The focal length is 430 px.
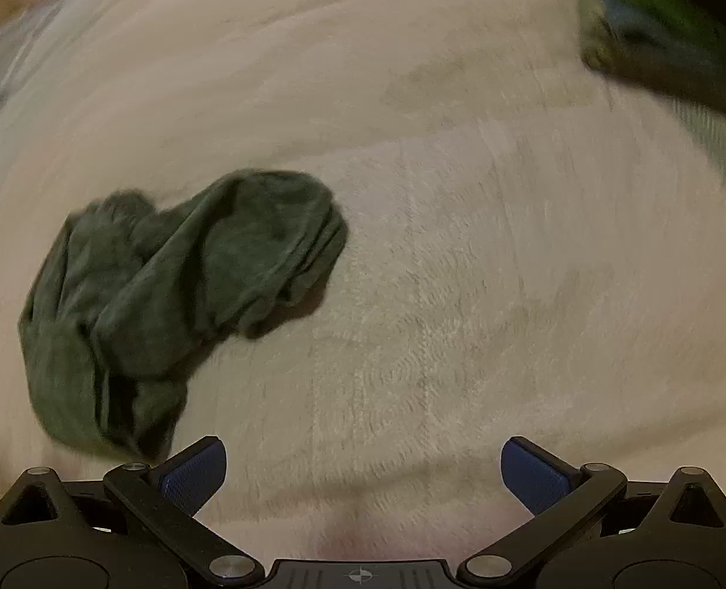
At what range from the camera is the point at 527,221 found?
0.297m

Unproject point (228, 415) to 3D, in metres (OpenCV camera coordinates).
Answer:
(-0.093, 0.083, 0.286)

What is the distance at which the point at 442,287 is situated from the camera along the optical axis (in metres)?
0.289

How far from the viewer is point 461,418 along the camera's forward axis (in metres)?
0.251

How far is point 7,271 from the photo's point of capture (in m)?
0.454

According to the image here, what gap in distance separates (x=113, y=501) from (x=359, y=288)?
0.791 ft

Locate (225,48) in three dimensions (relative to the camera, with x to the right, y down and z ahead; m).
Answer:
(-0.181, -0.334, 0.502)

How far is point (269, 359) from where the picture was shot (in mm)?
297

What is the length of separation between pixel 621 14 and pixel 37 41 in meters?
1.412

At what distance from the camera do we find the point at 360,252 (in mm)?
317

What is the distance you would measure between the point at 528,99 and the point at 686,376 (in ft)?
0.870

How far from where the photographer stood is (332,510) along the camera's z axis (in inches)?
9.61

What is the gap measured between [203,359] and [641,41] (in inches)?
17.88

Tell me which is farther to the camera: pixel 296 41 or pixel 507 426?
pixel 296 41

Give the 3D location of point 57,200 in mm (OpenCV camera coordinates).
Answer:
(-406, -136, 474)

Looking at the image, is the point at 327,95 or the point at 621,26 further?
the point at 327,95

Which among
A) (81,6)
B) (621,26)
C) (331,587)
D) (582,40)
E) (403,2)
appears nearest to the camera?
(331,587)

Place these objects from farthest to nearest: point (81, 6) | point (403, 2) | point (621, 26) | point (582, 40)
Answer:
point (81, 6)
point (403, 2)
point (582, 40)
point (621, 26)

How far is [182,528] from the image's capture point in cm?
6.4

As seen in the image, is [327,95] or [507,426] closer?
[507,426]

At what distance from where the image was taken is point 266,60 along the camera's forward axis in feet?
1.511

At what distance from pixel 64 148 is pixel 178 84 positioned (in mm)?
217

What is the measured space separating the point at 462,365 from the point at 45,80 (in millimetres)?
1040
